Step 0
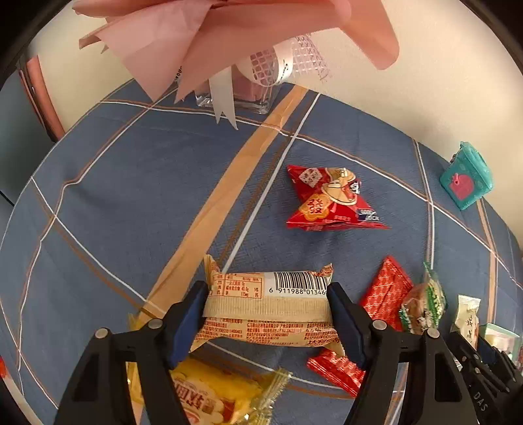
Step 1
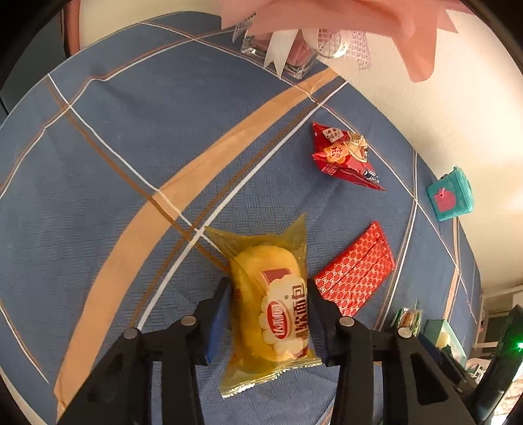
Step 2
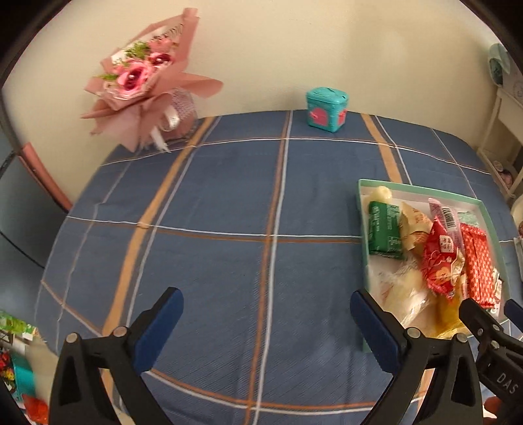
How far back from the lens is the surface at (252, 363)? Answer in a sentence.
The distance from the camera to the surface at (252, 363) is 18.5 centimetres.
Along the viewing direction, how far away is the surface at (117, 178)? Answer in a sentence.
In this image, the depth of the surface at (117, 178) is roughly 43.5 centimetres.
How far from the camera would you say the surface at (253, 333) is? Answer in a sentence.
The distance between the lens and the surface at (253, 333) is 20.6 centimetres.
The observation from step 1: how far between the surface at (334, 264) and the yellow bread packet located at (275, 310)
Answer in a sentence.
The distance of the surface at (334, 264) from the yellow bread packet located at (275, 310) is about 8.4 centimetres.
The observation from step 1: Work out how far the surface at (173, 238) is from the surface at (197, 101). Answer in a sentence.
The Euclidean distance from the surface at (173, 238) to the surface at (197, 101) measures 14.1 centimetres.
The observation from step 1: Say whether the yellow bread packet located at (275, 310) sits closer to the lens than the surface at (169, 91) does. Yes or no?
Yes.
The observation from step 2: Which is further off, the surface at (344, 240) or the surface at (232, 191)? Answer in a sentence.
From the camera's viewpoint, the farther of the surface at (344, 240) and the surface at (232, 191) is the surface at (232, 191).
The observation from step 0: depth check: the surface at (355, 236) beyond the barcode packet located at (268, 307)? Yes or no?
Yes.
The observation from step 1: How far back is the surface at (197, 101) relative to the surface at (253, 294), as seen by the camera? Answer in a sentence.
Measured from the camera, the surface at (197, 101) sits behind the surface at (253, 294) by 6.3 centimetres.
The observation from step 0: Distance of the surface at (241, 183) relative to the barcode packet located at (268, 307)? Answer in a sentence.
The barcode packet located at (268, 307) and the surface at (241, 183) are 12.5 centimetres apart.
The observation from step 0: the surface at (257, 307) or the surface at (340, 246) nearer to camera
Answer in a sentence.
For the surface at (257, 307) versus the surface at (340, 246), closer to the camera is the surface at (257, 307).
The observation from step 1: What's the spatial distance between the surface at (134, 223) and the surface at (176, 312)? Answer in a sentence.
The distance separating the surface at (134, 223) and the surface at (176, 312) is roughly 7.0 centimetres.
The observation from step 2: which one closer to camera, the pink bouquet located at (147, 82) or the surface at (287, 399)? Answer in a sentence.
Between the surface at (287, 399) and the pink bouquet located at (147, 82), the nearer to the camera turns out to be the surface at (287, 399).
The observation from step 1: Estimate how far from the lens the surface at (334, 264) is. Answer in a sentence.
Looking through the camera, the surface at (334, 264) is about 16.1 centimetres away.
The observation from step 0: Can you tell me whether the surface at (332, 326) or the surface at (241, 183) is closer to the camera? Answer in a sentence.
Looking at the surface at (332, 326) and the surface at (241, 183), what sits nearer the lens is the surface at (332, 326).
